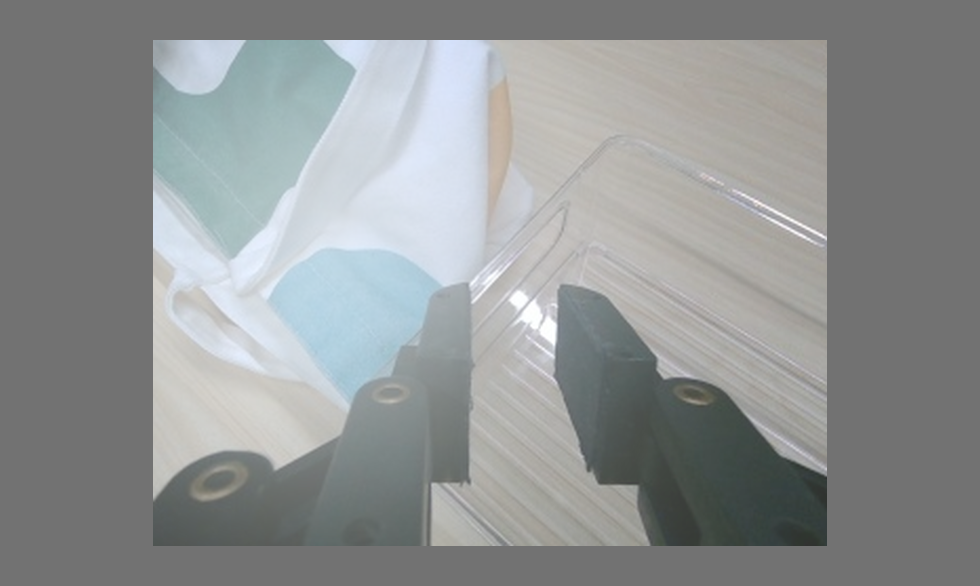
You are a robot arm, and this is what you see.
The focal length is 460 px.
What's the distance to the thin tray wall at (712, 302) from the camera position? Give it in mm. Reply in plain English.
About 246mm.

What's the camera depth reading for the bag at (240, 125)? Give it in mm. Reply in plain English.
The depth is 248mm.

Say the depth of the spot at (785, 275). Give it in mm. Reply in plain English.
253mm, roughly.

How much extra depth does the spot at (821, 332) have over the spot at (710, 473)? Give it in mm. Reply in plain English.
181mm farther.

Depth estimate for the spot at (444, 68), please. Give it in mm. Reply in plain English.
It's 190mm away.

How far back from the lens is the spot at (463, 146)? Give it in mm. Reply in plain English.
The depth is 187mm.

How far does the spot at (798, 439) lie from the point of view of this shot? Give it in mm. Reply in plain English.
212mm.

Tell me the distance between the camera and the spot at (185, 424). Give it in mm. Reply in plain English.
218mm, roughly.

